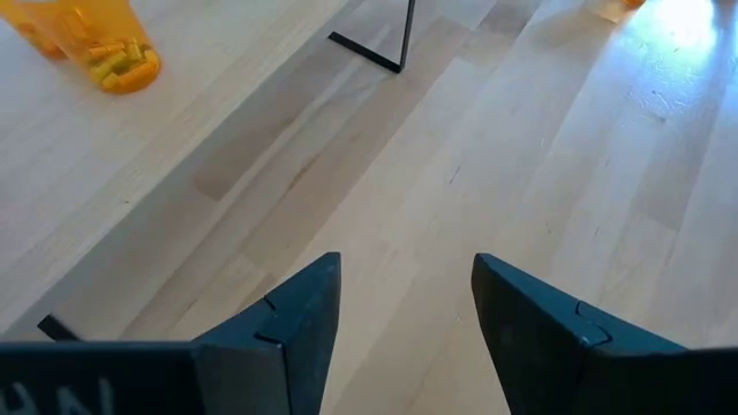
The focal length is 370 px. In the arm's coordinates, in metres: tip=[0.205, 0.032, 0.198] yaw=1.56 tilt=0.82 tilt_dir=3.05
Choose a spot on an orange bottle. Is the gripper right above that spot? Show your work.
Orange bottle: at (93, 28)
Going straight down, the gripper lands at: (362, 355)
Offset right in the image ≈ -0.150 m
Offset up in the image ≈ 0.136 m
Image right, in the arm's axes = (cos(yaw), sin(yaw)) = (cos(1.56), sin(1.56)) = (0.011, 1.000)
Image up, in the arm's axes = (-sin(yaw), cos(yaw)) = (-1.000, 0.011)
Move = offset right × image right + offset up × image up = -0.150 × (0.011, 1.000) + 0.136 × (-1.000, 0.011) = (-0.138, -0.149) m
Target = tip + move = (0.205, 0.032) + (-0.138, -0.149) = (0.067, -0.117) m
Distance to move = √((-0.138)² + (-0.149)²) = 0.203 m
Lined up (within 0.02 m)? 0.203 ≥ 0.02, so no
